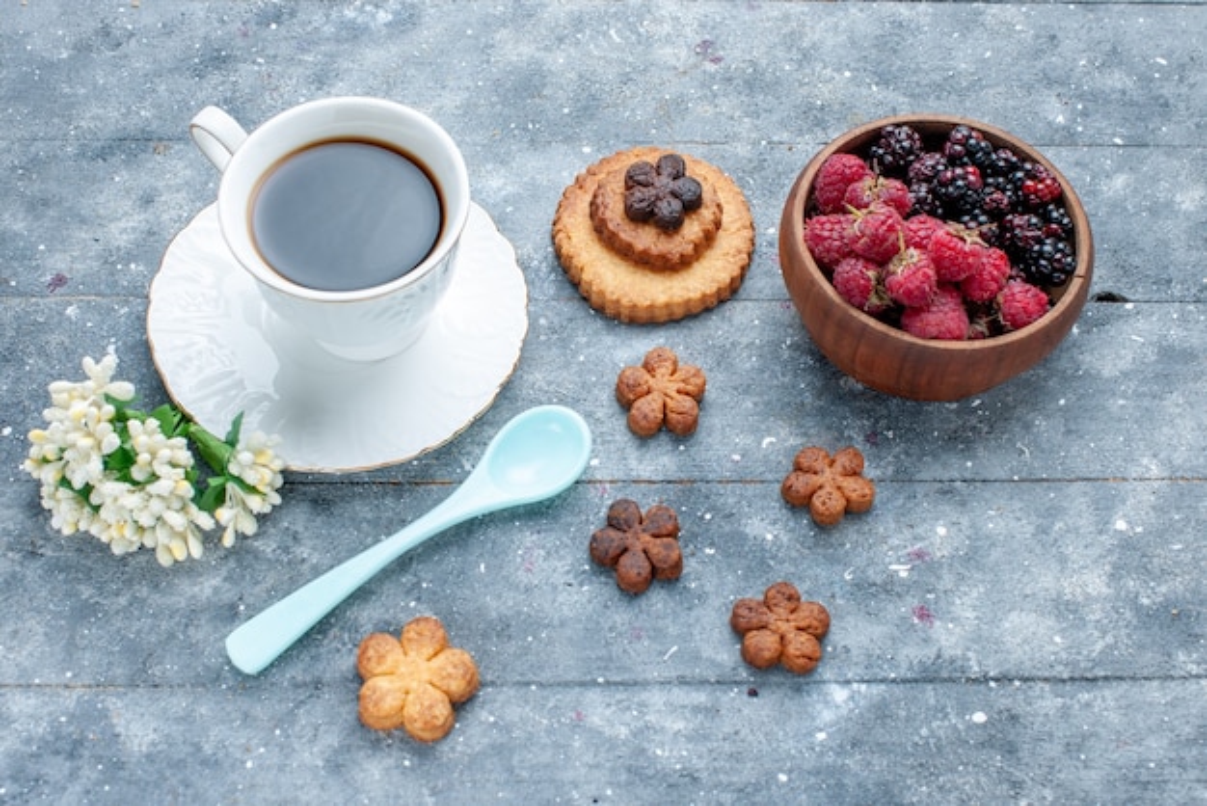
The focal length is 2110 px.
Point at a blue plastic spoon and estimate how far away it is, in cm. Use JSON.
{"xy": [484, 490], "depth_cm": 78.9}
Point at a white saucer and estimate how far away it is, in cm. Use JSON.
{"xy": [317, 382], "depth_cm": 79.2}
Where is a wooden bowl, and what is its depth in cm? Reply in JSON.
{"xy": [899, 348], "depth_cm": 77.1}
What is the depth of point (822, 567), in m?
0.79
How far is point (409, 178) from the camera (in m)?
0.77
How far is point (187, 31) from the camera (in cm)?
91.2
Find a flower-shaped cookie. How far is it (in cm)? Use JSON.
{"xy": [413, 679], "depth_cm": 75.1}
